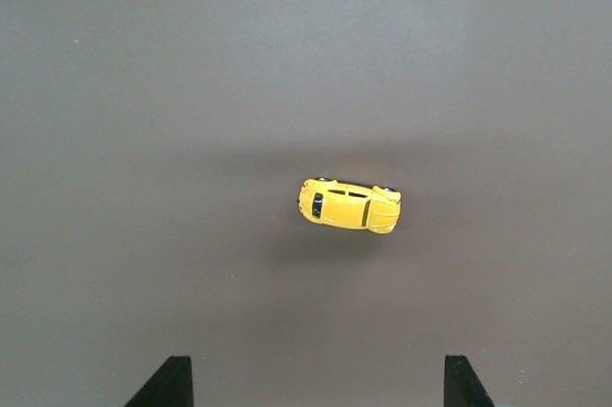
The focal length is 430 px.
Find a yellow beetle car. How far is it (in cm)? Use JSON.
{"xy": [332, 202], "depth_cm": 42.7}
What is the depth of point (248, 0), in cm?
40.5
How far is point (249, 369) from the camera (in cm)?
52.0
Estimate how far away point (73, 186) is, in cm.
45.4
